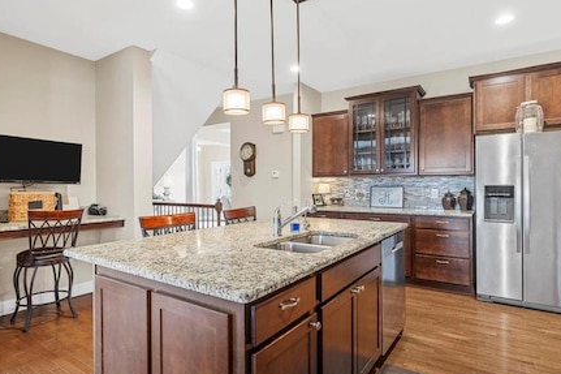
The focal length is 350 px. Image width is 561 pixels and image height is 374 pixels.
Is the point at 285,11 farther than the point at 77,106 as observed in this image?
No

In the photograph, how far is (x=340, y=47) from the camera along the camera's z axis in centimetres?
391

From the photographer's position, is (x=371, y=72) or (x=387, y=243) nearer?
(x=387, y=243)

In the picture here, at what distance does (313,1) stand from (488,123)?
248 cm

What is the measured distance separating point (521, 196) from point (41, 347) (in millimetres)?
4554

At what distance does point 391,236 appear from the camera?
2.54 metres

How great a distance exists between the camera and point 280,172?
5519 millimetres

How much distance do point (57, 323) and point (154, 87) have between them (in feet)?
9.36

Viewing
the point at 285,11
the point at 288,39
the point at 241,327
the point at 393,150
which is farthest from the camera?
the point at 393,150

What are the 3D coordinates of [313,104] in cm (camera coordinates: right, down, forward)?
(52, -130, 553)

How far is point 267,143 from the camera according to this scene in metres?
5.72

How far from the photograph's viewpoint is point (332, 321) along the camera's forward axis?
168 cm

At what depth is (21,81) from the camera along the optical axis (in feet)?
11.6

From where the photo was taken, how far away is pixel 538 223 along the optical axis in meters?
3.45

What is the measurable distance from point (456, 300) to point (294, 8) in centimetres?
340

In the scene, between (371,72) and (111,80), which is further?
(371,72)

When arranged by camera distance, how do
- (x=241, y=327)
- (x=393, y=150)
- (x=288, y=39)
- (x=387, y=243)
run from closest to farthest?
1. (x=241, y=327)
2. (x=387, y=243)
3. (x=288, y=39)
4. (x=393, y=150)

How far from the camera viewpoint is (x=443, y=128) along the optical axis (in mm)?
4365

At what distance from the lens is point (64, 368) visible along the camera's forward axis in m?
2.39

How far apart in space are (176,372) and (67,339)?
2.12 metres

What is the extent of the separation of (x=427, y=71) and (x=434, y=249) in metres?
2.38

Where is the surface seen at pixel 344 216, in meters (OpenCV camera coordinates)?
(0.87, 0.41, 4.70)

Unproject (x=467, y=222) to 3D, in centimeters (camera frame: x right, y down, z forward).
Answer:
(212, 40, 391)
